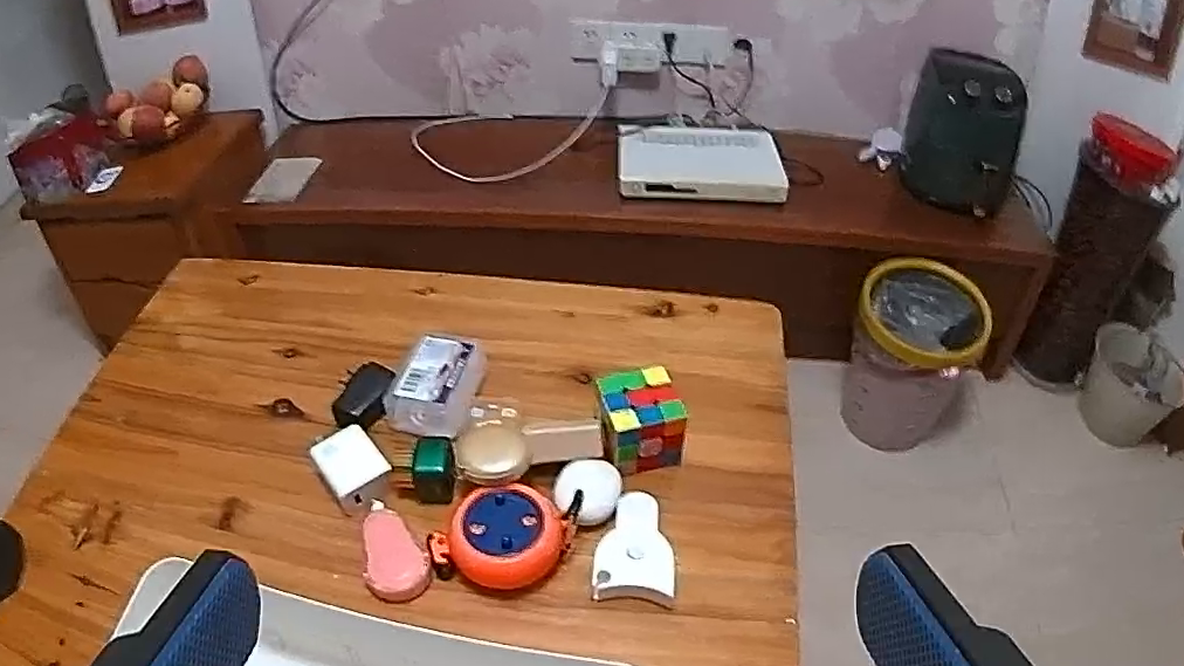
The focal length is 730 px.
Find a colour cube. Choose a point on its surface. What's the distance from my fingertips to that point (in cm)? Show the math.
Where the fingertips would meet: at (566, 546), depth ≈ 12.9 cm
Colour cube: at (644, 414), depth ≈ 49.8 cm
Forward = object depth - fingertip depth = 49.8 - 12.9 = 36.9 cm
Right of the fingertips ≈ 5.7 cm
Down from the fingertips ≈ 1.0 cm
Total distance = sqrt(forward^2 + right^2 + down^2) = sqrt(36.9^2 + 5.7^2 + 1.0^2) = 37.4 cm
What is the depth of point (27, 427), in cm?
139.5
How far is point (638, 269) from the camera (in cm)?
136.9
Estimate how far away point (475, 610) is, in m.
0.45
